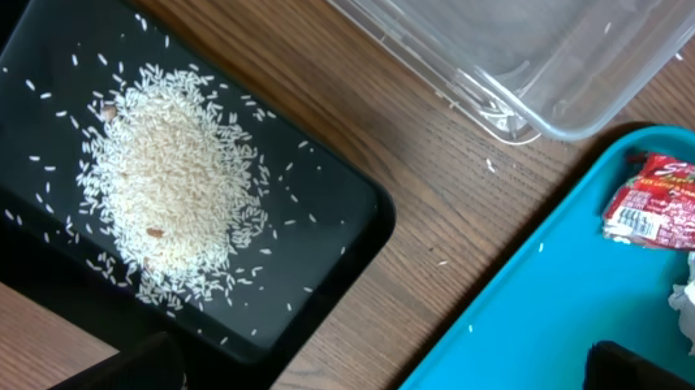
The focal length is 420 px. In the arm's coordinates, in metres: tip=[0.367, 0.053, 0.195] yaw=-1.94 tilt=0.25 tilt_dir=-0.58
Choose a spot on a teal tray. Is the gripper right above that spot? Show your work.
Teal tray: pixel (575, 293)
Going straight down, the gripper lands at: (368, 196)
Gap right in the image ≈ 0.153 m
Gap up in the image ≈ -0.073 m
Image right, in the arm's axes = (cos(yaw), sin(yaw)) = (cos(-1.94), sin(-1.94)) = (-0.361, -0.933)
Image up, in the arm's axes = (-sin(yaw), cos(yaw)) = (0.933, -0.361)
Move = gap right × image right + gap up × image up = 0.153 × (-0.361, -0.933) + (-0.073) × (0.933, -0.361) = (-0.123, -0.116) m
Target = tip + move = (0.367, 0.053) + (-0.123, -0.116) = (0.244, -0.063) m
Distance to move = √((-0.123)² + (-0.116)²) = 0.169 m
Lined up (within 0.02 m)? 0.169 ≥ 0.02, so no
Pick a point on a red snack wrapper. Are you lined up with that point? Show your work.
Red snack wrapper: pixel (680, 211)
Going straight down, the gripper lands at: (368, 196)
Gap right in the image ≈ 0.202 m
Gap up in the image ≈ -0.006 m
Image right, in the arm's axes = (cos(yaw), sin(yaw)) = (cos(-1.94), sin(-1.94)) = (-0.361, -0.933)
Image up, in the arm's axes = (-sin(yaw), cos(yaw)) = (0.933, -0.361)
Move = gap right × image right + gap up × image up = 0.202 × (-0.361, -0.933) + (-0.006) × (0.933, -0.361) = (-0.079, -0.186) m
Target = tip + move = (0.367, 0.053) + (-0.079, -0.186) = (0.288, -0.133) m
Distance to move = √((-0.079)² + (-0.186)²) = 0.202 m
Lined up (within 0.02 m)? 0.202 ≥ 0.02, so no
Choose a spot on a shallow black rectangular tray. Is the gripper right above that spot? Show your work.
Shallow black rectangular tray: pixel (78, 20)
Going straight down, the gripper lands at: (368, 196)
Gap right in the image ≈ -0.176 m
Gap up in the image ≈ 0.110 m
Image right, in the arm's axes = (cos(yaw), sin(yaw)) = (cos(-1.94), sin(-1.94)) = (-0.361, -0.933)
Image up, in the arm's axes = (-sin(yaw), cos(yaw)) = (0.933, -0.361)
Move = gap right × image right + gap up × image up = -0.176 × (-0.361, -0.933) + 0.110 × (0.933, -0.361) = (0.166, 0.124) m
Target = tip + move = (0.367, 0.053) + (0.166, 0.124) = (0.533, 0.177) m
Distance to move = √(0.166² + 0.124²) = 0.207 m
Lined up (within 0.02 m)? 0.207 ≥ 0.02, so no
